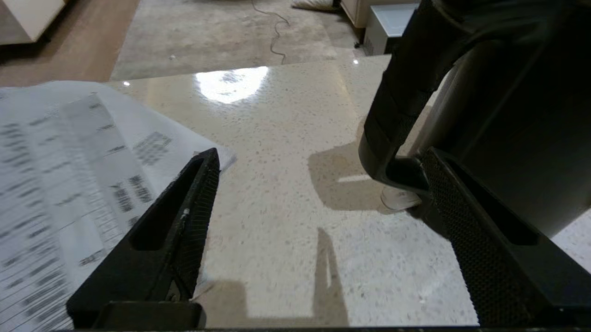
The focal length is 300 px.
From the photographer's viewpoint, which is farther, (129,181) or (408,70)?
(129,181)

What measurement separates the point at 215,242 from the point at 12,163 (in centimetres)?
23.4

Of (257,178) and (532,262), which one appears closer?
(532,262)

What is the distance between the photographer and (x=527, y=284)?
0.068m

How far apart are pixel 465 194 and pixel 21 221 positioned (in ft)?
1.149

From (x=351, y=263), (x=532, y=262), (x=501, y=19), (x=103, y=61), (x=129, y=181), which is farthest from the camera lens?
(x=103, y=61)

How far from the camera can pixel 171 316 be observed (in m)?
0.058

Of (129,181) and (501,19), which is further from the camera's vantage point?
(129,181)

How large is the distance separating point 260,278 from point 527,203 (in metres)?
0.197

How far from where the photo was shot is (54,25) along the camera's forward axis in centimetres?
219.8

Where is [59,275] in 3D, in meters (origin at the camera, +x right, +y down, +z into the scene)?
(-0.189, 0.085, 0.235)

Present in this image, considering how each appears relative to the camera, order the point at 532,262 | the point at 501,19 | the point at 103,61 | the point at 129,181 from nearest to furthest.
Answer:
the point at 532,262 → the point at 501,19 → the point at 129,181 → the point at 103,61

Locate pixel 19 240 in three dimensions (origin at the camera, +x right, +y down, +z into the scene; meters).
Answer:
(-0.240, 0.062, 0.256)

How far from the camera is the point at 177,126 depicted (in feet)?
1.094

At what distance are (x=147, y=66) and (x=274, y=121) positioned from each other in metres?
1.815

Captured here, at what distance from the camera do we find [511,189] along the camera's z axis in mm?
186

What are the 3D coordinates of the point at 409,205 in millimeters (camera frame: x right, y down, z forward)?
(97, 31, 253)

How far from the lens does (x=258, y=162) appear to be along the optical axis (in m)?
0.307

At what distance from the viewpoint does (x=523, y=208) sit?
0.194 metres

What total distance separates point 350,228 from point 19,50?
266.0cm

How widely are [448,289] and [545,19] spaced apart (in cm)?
19.1

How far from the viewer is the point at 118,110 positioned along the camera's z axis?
1.144 ft

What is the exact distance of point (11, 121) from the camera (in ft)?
1.104
